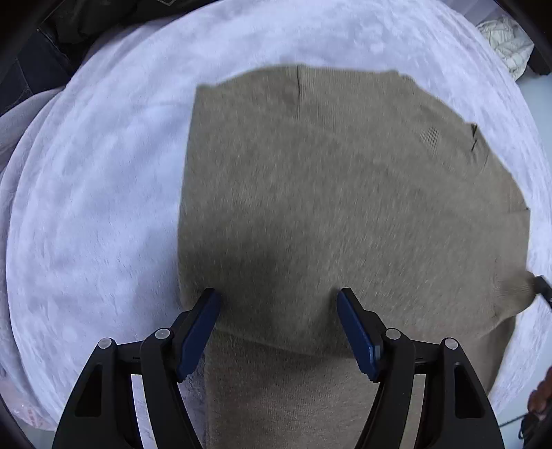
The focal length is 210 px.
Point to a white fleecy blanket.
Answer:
(97, 207)

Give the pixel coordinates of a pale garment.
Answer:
(505,41)

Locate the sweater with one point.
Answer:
[328,207]

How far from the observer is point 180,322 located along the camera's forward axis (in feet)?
0.27
